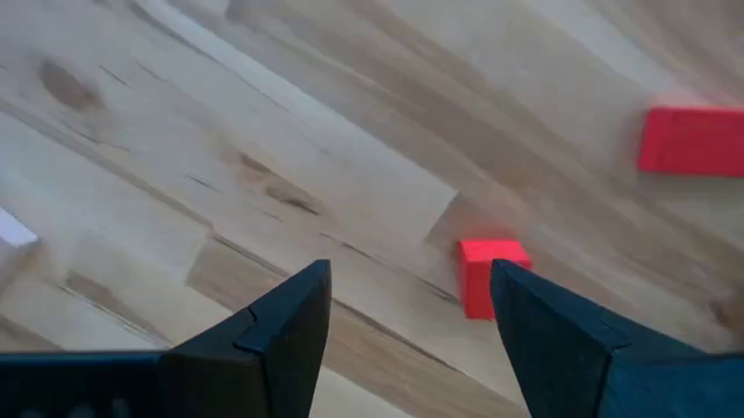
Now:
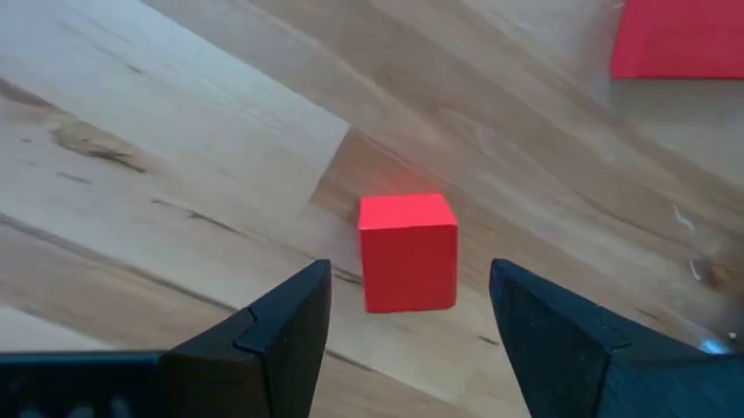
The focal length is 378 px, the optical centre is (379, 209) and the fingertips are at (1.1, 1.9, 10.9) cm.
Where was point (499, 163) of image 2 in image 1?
[559, 223]
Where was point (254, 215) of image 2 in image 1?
[384, 247]
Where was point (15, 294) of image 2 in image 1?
[216, 290]
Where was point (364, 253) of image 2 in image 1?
[461, 279]
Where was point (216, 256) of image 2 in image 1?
[356, 275]
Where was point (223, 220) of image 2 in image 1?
[364, 249]
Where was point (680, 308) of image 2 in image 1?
[697, 337]
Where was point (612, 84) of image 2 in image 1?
[639, 174]
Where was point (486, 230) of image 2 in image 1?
[549, 269]
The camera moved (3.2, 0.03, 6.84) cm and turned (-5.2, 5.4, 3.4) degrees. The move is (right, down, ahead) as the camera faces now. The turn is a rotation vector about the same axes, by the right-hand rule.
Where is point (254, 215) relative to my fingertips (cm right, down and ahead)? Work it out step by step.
Match in image 1: (384, 247)
Lens distortion: small
Without the rotation = (384, 247) rotated by (5.2, -5.4, -3.4) degrees = (350, 213)
Parallax in x = 350 - 254 = 96 px
Pixels from centre = 350 - 379 = -29 px
Depth = (focal length * move right - pixels from centre * move ahead) / parallax = (378 * 3.2 - (-29) * 6.84) / 96 = (1209.6 - (-198.36)) / 96 = 1407.96 / 96 = 14.7 cm
Right of the camera = (x - centre x) * depth / focal length = (254 - 379) * 14.7 / 378 = -4.9 cm
Down from the camera = (y - centre y) * depth / focal length = (215 - 209) * 14.7 / 378 = 0.2 cm
From the fingertips = (right, down, depth) - fingertips = (-4.9, 0.2, 14.7) - (1.1, 1.9, 10.9) = (-6.0, -1.7, 3.8) cm
Would the fingertips close on that exact spot? no
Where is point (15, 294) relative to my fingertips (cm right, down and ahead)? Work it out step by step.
Match in image 1: (216, 290)
Lens distortion: small
Without the rotation = (216, 290) rotated by (5.2, -5.4, -3.4) degrees = (179, 268)
Parallax in x = 179 - 15 = 164 px
Pixels from centre = 179 - 379 = -200 px
Depth = (focal length * move right - pixels from centre * move ahead) / parallax = (378 * 3.2 - (-200) * 6.84) / 164 = (1209.6 - (-1368)) / 164 = 2577.6 / 164 = 15.7 cm
Right of the camera ~ -15.3 cm
Down from the camera ~ 3.6 cm
From the fingertips = (right, down, depth) - fingertips = (-15.3, 3.6, 15.7) - (1.1, 1.9, 10.9) = (-16.4, 1.7, 4.8) cm
Would the fingertips close on that exact spot? no
